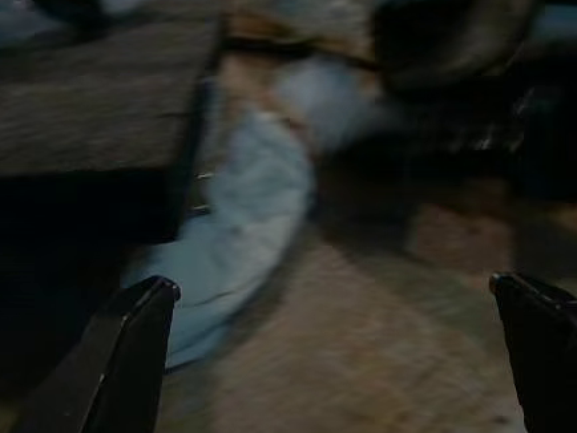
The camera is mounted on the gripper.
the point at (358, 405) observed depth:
14.7 cm
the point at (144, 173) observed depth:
10.9 cm
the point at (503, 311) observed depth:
10.3 cm
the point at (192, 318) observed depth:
15.8 cm
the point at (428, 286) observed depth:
18.6 cm
